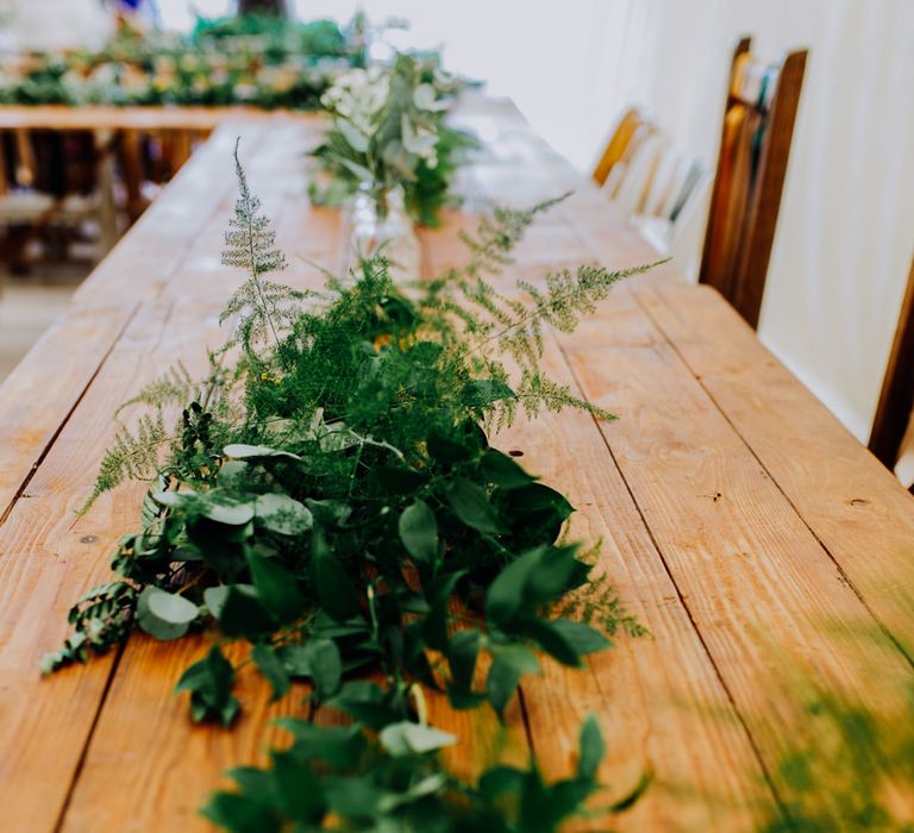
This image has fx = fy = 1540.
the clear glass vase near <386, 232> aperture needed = 3.0 in
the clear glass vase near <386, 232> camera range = 71.3 in
